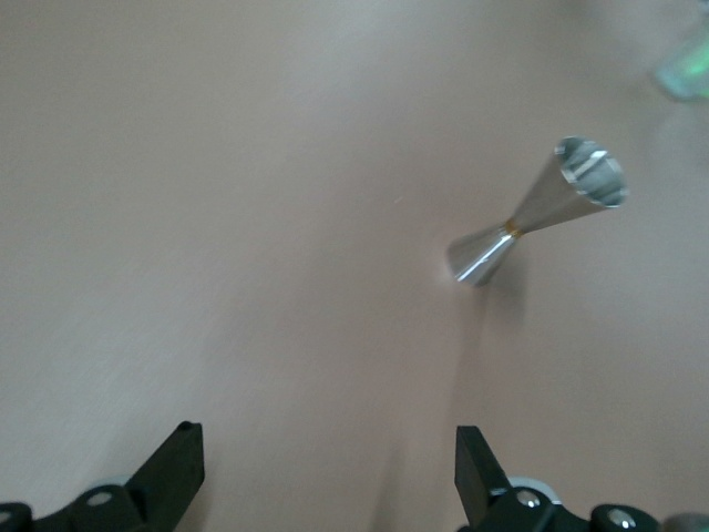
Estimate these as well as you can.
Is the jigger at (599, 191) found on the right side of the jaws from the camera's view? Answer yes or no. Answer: Yes
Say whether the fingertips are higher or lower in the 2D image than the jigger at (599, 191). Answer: Lower
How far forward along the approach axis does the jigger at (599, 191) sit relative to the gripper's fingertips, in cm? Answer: Approx. 8.8 centimeters
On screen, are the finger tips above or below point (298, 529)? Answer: Above
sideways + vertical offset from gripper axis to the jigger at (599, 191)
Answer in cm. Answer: Right by 14.8 centimeters / up by 10.0 centimeters
